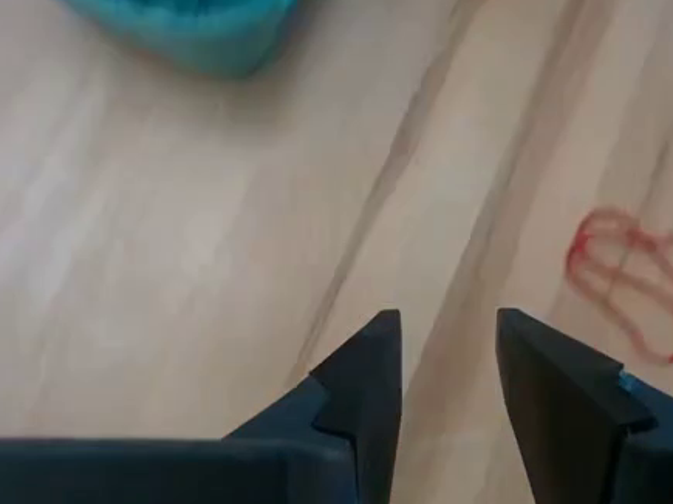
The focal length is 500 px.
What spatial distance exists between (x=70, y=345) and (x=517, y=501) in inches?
7.61

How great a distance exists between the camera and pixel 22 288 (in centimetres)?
20.5

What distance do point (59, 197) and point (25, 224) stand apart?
16mm

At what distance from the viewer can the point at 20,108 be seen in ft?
0.687

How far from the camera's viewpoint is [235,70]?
0.199 m

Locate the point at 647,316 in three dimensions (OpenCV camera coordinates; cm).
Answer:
(14.5, 3.0, 21.7)

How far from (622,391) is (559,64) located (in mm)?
203

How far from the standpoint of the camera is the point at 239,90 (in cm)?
21.4

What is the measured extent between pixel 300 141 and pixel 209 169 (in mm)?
39

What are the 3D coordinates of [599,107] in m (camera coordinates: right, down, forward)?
(0.124, -0.069, 0.223)

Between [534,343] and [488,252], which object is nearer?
[534,343]

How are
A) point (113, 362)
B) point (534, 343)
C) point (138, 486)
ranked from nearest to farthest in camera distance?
point (138, 486) → point (534, 343) → point (113, 362)

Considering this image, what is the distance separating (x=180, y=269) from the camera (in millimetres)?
208

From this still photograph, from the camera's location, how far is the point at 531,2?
22.4cm

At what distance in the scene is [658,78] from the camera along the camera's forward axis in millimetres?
225

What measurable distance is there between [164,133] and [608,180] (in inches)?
7.74

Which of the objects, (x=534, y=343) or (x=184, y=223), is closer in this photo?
(x=534, y=343)

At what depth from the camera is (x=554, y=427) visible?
0.073m

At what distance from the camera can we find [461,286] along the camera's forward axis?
21.3cm

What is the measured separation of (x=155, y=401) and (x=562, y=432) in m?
0.172

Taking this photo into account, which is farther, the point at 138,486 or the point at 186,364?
the point at 186,364

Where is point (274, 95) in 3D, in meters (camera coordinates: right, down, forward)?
(-0.025, -0.066, 0.215)

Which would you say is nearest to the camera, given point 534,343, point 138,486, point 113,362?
point 138,486
